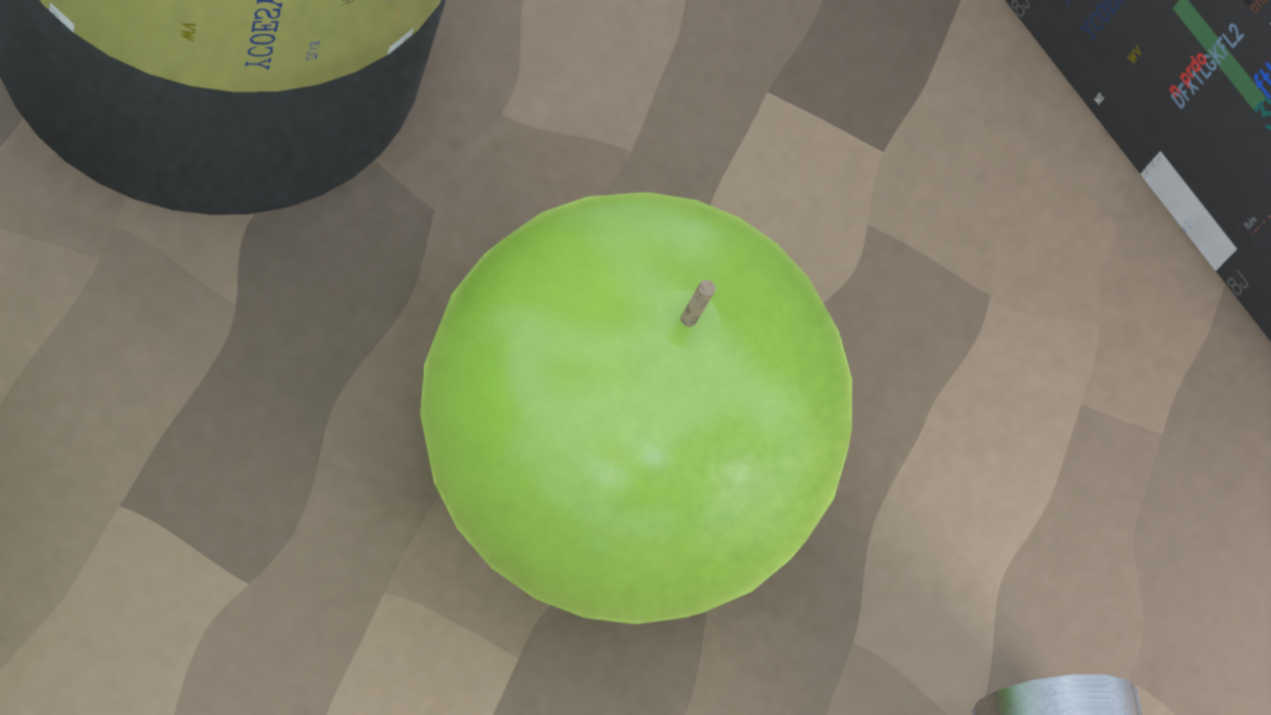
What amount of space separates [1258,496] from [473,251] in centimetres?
14.9

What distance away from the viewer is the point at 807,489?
0.355 m

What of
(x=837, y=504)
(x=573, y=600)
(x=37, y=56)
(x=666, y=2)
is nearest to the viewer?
(x=573, y=600)

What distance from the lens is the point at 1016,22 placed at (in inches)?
18.30

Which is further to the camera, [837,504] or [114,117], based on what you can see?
[837,504]

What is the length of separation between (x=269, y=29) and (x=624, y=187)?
0.091m

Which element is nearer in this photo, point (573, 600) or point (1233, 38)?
point (573, 600)

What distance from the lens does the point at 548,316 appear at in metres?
0.346

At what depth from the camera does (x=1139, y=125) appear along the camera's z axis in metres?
0.449

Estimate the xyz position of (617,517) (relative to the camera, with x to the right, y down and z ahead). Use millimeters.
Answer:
(-3, 23, 343)

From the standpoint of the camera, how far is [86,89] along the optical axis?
379mm

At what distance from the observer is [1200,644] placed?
415 millimetres

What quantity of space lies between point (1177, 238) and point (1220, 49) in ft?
0.143

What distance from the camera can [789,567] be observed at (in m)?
0.402

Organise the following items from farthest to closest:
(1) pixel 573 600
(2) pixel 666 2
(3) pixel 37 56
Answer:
1. (2) pixel 666 2
2. (3) pixel 37 56
3. (1) pixel 573 600

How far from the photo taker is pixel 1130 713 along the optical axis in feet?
1.241

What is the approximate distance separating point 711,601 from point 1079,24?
153 millimetres

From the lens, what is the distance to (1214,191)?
1.443 feet

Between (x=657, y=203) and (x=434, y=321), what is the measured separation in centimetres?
6.0

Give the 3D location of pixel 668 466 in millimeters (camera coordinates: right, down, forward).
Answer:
(5, 16, 341)

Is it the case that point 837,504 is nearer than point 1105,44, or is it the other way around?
point 837,504

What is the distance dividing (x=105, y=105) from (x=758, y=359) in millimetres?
115

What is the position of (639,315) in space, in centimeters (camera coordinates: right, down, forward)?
(0.1, -0.6, 34.5)
